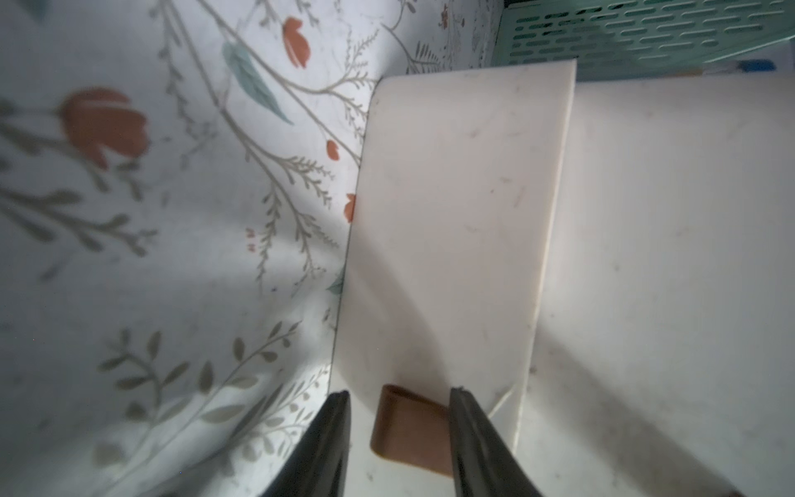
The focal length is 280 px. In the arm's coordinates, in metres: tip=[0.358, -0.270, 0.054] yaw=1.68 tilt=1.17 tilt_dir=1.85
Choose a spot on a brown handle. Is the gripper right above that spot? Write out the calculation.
Brown handle: pixel (408, 429)
Going straight down, the gripper lands at: (390, 403)
Error right in the picture ≈ 0.001 m
Error up in the picture ≈ -0.009 m
Picture right, in the arm's axes = (cos(yaw), sin(yaw)) = (cos(1.68), sin(1.68)) = (-0.109, 0.994)
Picture up, in the arm's axes = (-sin(yaw), cos(yaw)) = (-0.994, -0.109)
Move = error right × picture right + error up × picture up = 0.001 × (-0.109, 0.994) + (-0.009) × (-0.994, -0.109) = (0.009, 0.002) m
Goal = tip + move = (0.358, -0.270) + (0.009, 0.002) = (0.367, -0.268) m
Length of the move = √(0.009² + 0.002²) = 0.009 m
Lined up (within 0.02 m)? 0.009 < 0.02, so yes
